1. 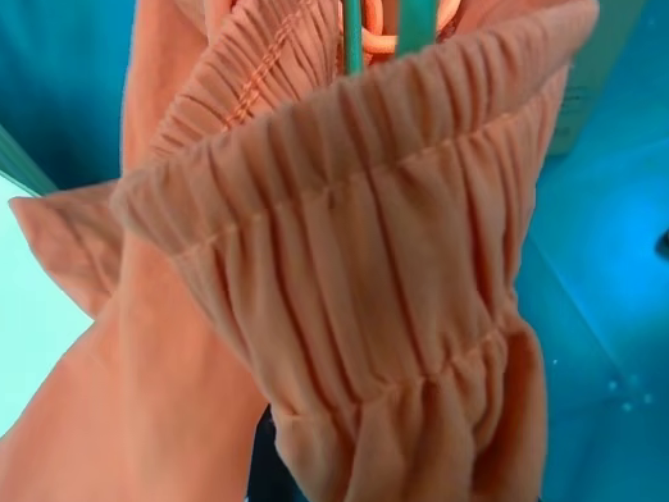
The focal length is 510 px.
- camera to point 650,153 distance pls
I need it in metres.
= 1.017
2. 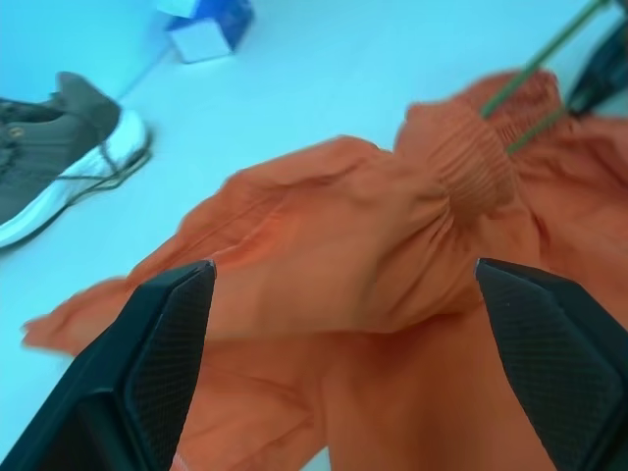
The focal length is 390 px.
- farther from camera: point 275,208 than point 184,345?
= Yes.
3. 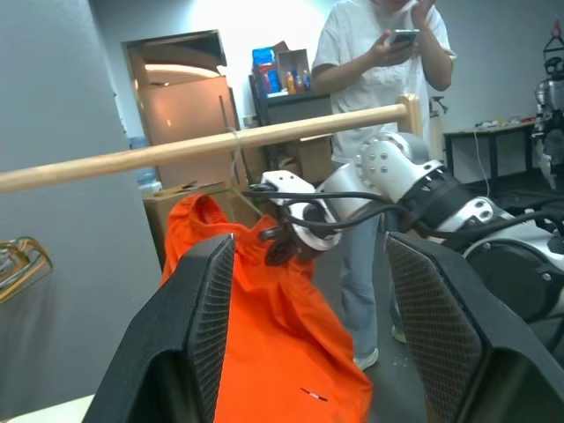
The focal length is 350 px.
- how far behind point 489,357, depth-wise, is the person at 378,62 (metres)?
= 0.920
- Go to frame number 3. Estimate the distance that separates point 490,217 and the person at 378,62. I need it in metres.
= 0.831
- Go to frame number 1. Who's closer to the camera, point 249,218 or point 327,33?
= point 249,218
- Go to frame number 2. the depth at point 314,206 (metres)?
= 0.194
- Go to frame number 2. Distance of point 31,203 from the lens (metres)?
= 0.444
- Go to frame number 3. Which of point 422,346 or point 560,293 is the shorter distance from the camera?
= point 422,346
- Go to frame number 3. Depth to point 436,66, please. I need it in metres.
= 1.025
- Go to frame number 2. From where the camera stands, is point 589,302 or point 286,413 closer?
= point 589,302
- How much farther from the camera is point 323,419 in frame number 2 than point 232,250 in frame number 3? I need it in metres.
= 0.118
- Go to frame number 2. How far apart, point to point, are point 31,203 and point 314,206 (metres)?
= 0.414
